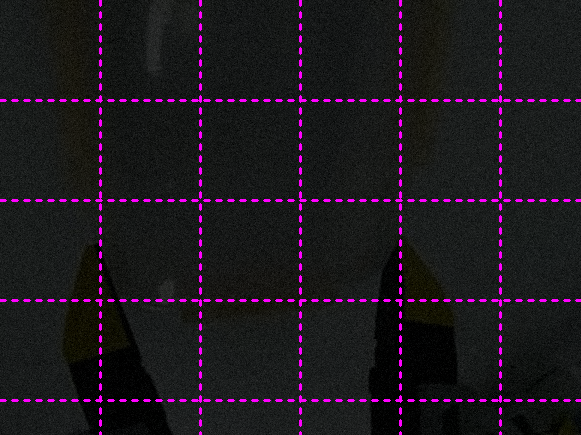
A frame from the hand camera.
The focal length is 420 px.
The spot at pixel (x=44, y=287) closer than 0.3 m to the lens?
Yes.
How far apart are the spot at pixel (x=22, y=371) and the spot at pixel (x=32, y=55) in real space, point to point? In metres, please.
0.234 m.
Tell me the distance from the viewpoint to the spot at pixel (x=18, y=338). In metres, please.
0.230 m.
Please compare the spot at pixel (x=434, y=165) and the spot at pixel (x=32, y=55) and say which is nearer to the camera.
The spot at pixel (x=32, y=55).
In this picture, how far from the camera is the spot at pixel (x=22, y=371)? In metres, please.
0.250 m.
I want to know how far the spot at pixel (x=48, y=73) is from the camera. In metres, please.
0.151 m.
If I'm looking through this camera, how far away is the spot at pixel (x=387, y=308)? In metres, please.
0.153 m.
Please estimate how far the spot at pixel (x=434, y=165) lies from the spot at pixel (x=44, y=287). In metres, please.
0.244 m.
